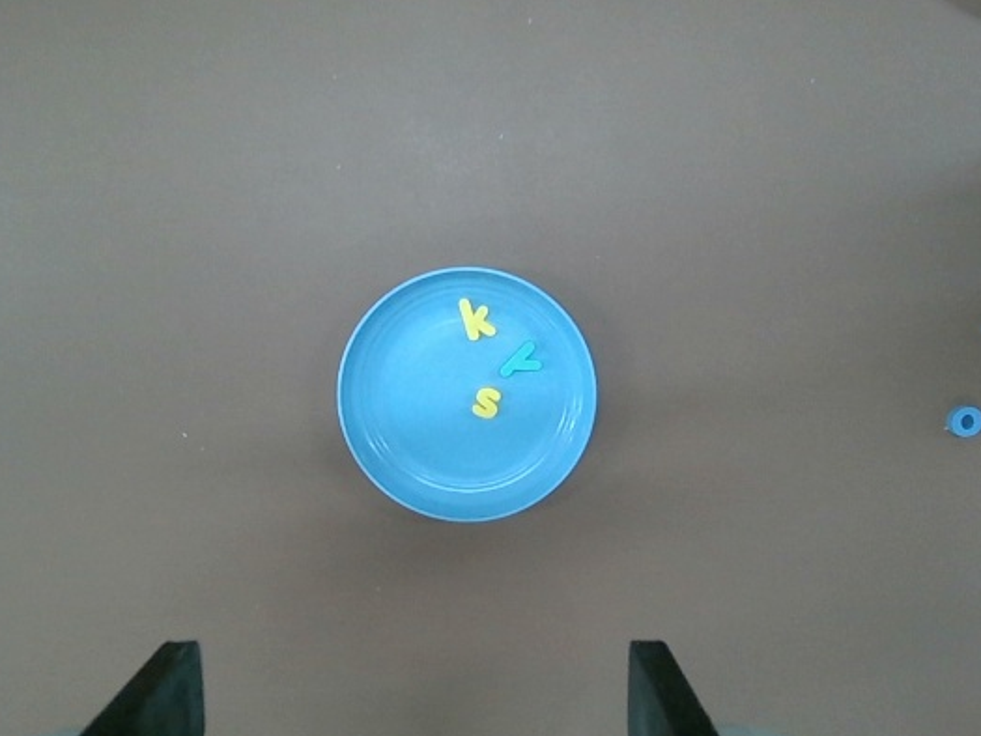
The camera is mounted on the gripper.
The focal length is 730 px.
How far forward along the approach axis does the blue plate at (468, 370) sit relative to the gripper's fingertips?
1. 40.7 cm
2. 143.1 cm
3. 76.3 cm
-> 1
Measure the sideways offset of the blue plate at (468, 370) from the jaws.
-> Right: 1.3 cm.
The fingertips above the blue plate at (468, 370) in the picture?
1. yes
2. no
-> 2
